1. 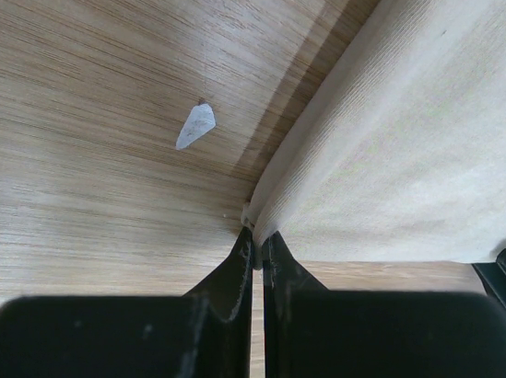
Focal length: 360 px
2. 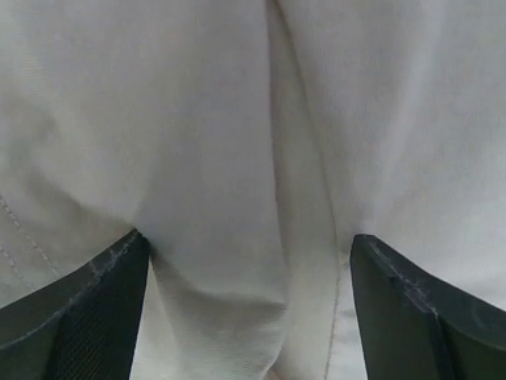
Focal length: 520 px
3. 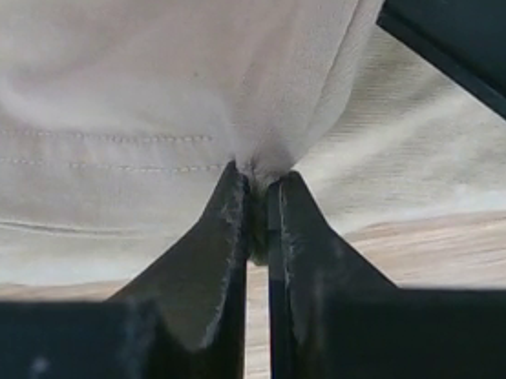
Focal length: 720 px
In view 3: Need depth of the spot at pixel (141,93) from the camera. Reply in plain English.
The photo places the spot at pixel (141,93) at a depth of 0.189m.
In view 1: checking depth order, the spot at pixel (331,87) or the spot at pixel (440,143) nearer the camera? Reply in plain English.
The spot at pixel (331,87) and the spot at pixel (440,143) differ in depth, and the closer of them is the spot at pixel (331,87).
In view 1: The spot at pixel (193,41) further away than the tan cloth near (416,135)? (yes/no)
no
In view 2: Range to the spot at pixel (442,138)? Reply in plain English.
In camera coordinates, the spot at pixel (442,138) has a depth of 0.147m.
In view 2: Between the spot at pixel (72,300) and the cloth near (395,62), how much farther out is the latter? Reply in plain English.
The cloth near (395,62) sits deeper in the scene than the spot at pixel (72,300), by 0.039m.
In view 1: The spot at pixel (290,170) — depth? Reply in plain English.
The depth of the spot at pixel (290,170) is 0.120m.
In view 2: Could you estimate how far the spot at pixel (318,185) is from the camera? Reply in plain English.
Relative to the camera, the spot at pixel (318,185) sits at a depth of 0.150m.
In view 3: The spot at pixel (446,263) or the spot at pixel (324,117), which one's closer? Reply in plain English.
From the camera's viewpoint, the closer of the spot at pixel (324,117) and the spot at pixel (446,263) is the spot at pixel (324,117).
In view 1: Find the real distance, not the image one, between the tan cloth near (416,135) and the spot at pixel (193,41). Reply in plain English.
Straight-line distance, the tan cloth near (416,135) to the spot at pixel (193,41): 0.091m.
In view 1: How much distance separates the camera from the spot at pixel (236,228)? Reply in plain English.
Along the camera's viewing axis, the spot at pixel (236,228) is 0.145m out.
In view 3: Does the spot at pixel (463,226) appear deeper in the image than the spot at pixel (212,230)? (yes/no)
yes
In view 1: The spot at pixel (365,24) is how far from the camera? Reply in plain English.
The spot at pixel (365,24) lies at roughly 0.104m from the camera.
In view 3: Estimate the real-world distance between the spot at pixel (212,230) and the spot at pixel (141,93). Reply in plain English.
The spot at pixel (141,93) lies at a distance from the spot at pixel (212,230) of about 0.089m.
